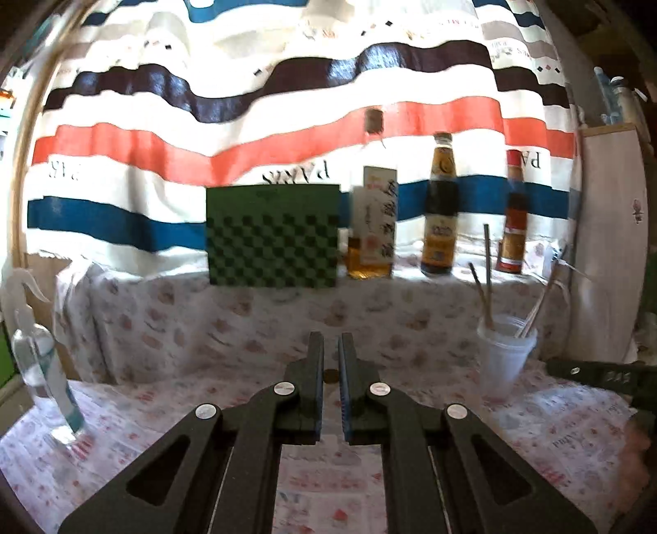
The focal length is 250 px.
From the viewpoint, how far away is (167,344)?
35.6 cm

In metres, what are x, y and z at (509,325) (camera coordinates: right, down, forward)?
(0.293, 0.082, 0.323)

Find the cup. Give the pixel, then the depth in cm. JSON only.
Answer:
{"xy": [504, 356], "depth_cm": 26.3}

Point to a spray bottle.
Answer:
[37, 369]

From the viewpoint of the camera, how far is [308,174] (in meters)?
0.401

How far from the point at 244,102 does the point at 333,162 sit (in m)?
0.197

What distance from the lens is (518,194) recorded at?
0.380m

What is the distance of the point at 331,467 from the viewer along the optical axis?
200 mm

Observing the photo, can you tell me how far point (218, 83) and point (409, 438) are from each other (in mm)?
550

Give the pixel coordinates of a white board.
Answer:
[608,247]

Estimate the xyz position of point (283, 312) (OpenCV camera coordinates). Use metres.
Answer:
(-0.061, 0.054, 0.348)

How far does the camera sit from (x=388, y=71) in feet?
1.030

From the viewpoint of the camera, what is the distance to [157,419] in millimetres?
233

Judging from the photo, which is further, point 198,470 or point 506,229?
point 506,229

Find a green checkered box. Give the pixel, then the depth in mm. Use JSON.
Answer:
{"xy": [274, 236], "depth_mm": 307}

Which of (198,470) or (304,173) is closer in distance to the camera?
(198,470)

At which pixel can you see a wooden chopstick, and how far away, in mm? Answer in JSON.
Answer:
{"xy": [488, 274], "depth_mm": 281}

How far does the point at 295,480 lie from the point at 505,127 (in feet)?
2.242

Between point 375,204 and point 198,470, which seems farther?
point 375,204

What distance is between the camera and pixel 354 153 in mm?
353

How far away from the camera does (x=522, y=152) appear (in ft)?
1.169

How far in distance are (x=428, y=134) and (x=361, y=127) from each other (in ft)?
0.397
